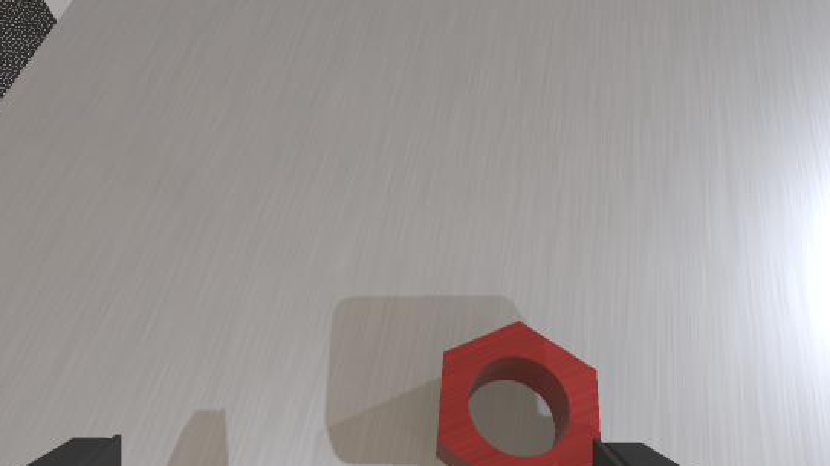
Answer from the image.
the nut fingertip range: 0.072 metres
fingertip line-up move for point <226, 184>: 0.047 metres to the left / 0.047 metres up
point <226, 184> depth along approach from the fingertips: 0.115 metres
